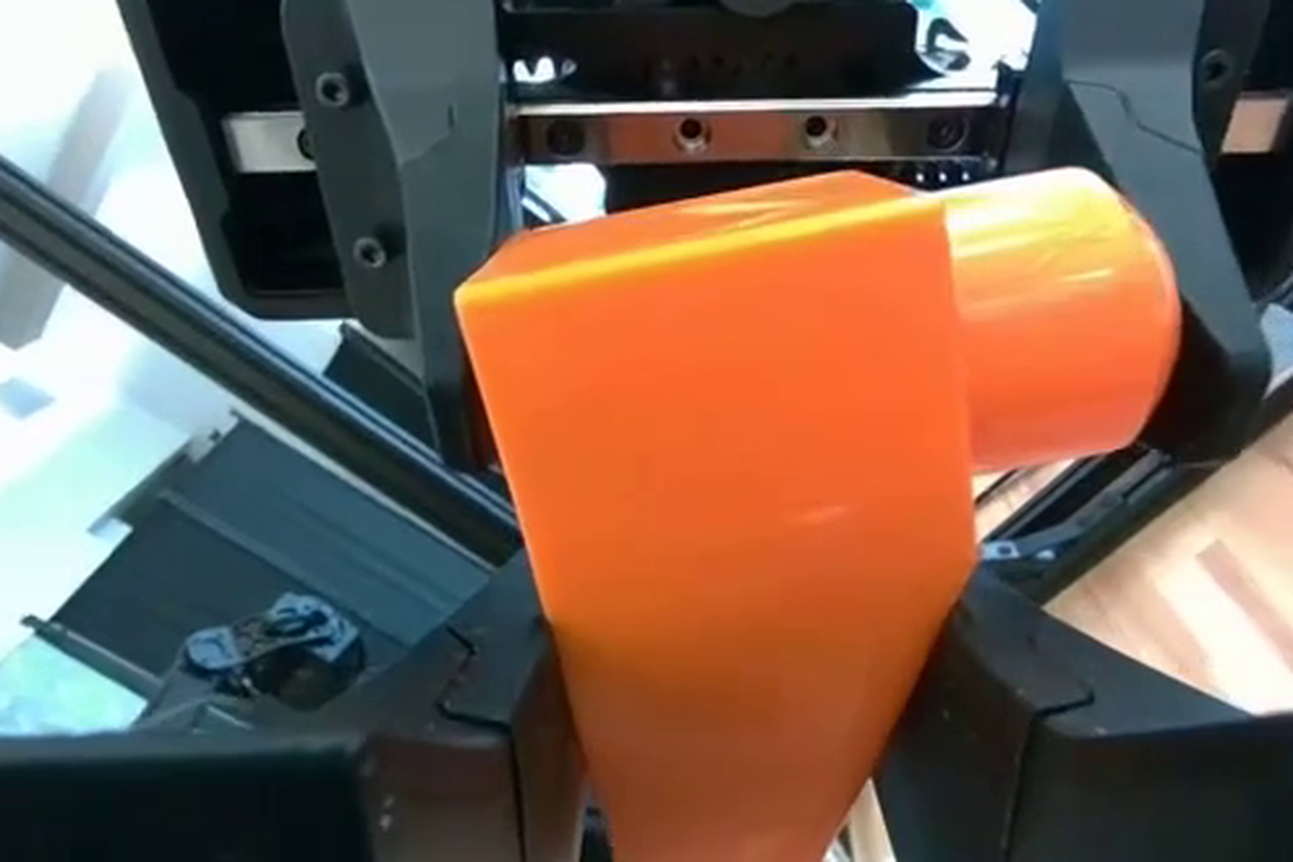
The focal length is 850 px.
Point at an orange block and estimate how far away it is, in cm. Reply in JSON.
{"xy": [732, 471], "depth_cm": 7.4}
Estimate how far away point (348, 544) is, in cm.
314.5
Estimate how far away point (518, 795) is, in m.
0.063
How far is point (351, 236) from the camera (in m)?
0.130
